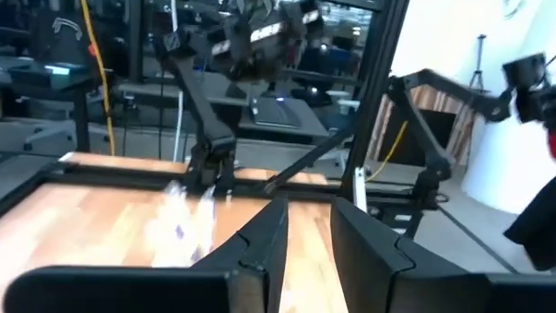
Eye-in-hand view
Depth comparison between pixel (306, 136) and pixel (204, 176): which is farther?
Pixel (306, 136).
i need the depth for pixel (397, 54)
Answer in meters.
Approx. 3.12 metres.
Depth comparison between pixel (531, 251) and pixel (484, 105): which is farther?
Pixel (531, 251).
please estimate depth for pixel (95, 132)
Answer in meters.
Approx. 2.71 metres.
